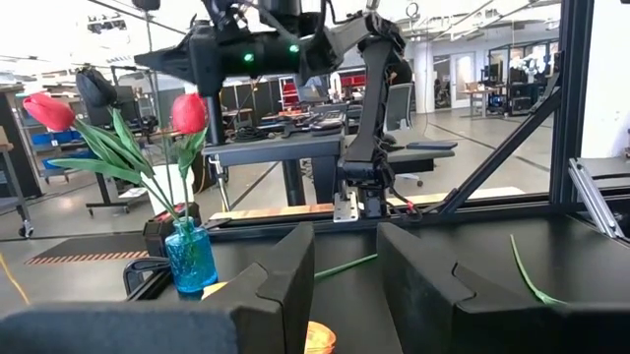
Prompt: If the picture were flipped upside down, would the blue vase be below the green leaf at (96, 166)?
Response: No.

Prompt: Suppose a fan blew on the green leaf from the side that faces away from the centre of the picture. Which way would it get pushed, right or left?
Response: Right.

